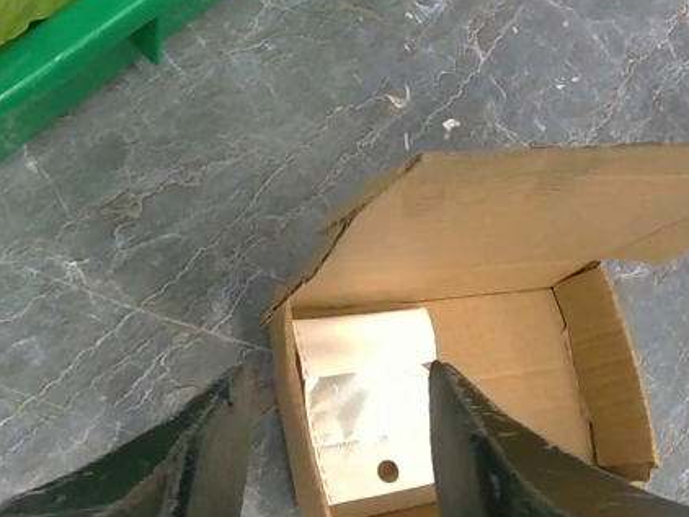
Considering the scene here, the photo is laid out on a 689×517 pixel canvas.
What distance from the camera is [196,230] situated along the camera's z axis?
0.758 ft

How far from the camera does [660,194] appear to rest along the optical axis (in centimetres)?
16.3

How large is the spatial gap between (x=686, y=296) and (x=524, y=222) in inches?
6.72

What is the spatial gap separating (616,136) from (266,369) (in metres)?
0.201

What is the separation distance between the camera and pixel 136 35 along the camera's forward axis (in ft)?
0.712

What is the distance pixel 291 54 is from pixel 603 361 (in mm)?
174

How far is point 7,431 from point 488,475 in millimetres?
168

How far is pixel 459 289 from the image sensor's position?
0.775 feet

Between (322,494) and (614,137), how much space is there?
0.219 m

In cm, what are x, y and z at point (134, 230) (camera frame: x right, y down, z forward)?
(-7.3, -0.9, 22.4)

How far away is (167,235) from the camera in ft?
0.745

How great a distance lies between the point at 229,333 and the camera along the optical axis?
0.226 metres

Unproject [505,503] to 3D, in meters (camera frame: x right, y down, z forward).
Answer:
(0.020, 0.031, 0.078)

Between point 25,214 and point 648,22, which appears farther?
point 648,22

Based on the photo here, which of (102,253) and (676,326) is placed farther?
(676,326)

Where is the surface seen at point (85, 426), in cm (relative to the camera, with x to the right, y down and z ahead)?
(-8.4, 5.4, 20.4)

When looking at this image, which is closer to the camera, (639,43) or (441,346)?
(441,346)

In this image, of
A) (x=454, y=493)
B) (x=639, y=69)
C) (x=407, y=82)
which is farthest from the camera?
(x=639, y=69)

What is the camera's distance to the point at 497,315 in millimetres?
255

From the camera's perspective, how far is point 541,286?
25.6 centimetres

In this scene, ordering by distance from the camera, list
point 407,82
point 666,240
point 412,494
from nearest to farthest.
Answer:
1. point 666,240
2. point 412,494
3. point 407,82

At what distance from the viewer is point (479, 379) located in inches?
9.73
